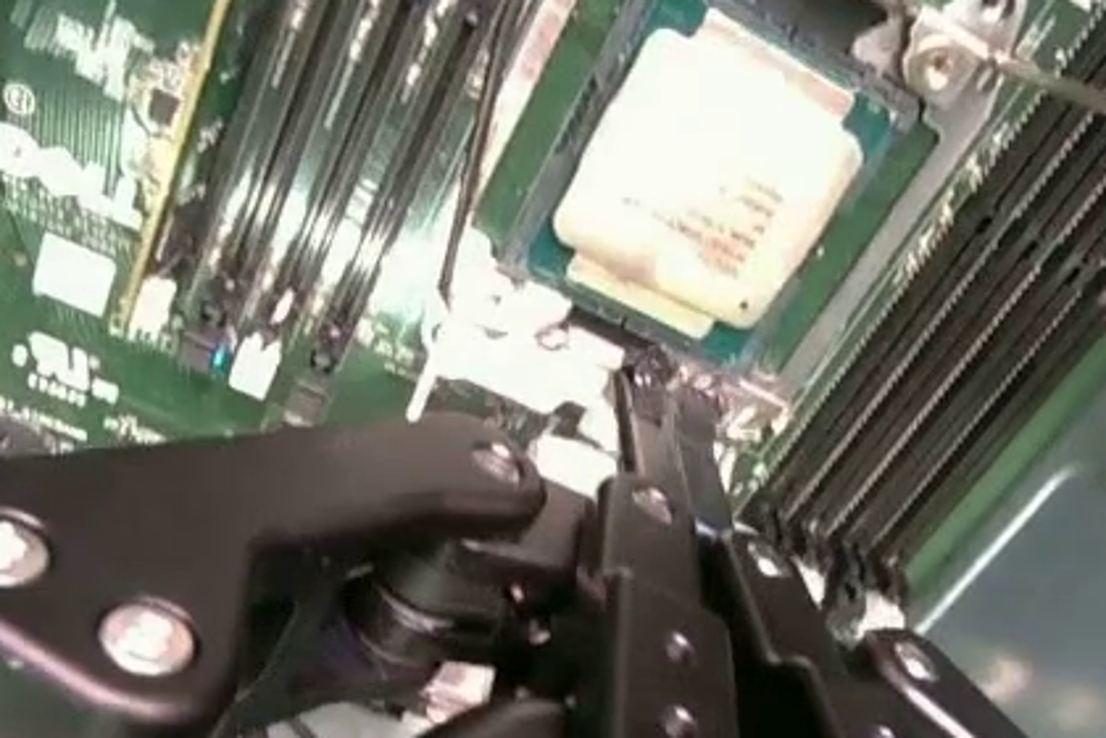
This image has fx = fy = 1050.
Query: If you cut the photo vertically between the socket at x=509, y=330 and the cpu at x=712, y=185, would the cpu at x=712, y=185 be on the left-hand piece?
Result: no
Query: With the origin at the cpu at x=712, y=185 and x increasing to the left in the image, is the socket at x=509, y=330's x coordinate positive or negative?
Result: positive
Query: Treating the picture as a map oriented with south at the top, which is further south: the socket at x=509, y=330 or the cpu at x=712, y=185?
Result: the cpu
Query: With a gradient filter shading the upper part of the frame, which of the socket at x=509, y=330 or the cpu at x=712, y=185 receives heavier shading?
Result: the cpu
